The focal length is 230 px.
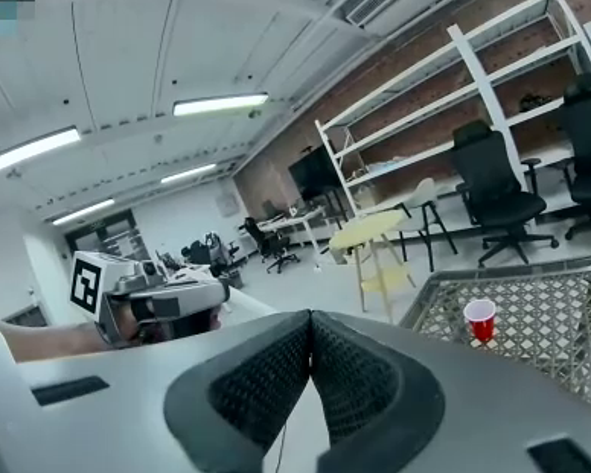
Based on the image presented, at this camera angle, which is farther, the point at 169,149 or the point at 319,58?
the point at 169,149

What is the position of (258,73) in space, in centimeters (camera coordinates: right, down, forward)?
(-53.9, -214.6, 261.4)

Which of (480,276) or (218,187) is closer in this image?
(480,276)

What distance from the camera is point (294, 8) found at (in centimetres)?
144.0

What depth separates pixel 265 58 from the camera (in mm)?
2335

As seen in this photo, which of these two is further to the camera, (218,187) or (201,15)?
(218,187)

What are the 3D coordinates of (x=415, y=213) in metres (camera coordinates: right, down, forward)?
(1.286, -0.224, 2.289)

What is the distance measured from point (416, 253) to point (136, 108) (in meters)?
3.66

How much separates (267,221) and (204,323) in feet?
18.55

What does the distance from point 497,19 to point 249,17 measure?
7.251 ft

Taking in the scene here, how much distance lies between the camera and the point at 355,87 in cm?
280.5

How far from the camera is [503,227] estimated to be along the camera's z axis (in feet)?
4.03

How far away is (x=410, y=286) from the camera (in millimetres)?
1907

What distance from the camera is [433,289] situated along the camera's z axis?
73.7cm

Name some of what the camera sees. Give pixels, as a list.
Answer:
- mesh table [555, 301]

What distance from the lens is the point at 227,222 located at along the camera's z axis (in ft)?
18.61

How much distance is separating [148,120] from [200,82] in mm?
882

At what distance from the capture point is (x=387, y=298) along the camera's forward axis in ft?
5.08
